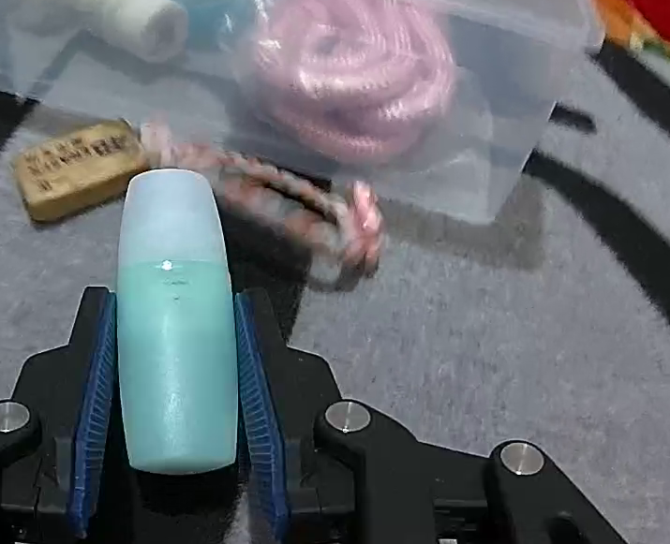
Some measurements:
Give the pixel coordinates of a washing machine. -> washing machine not found
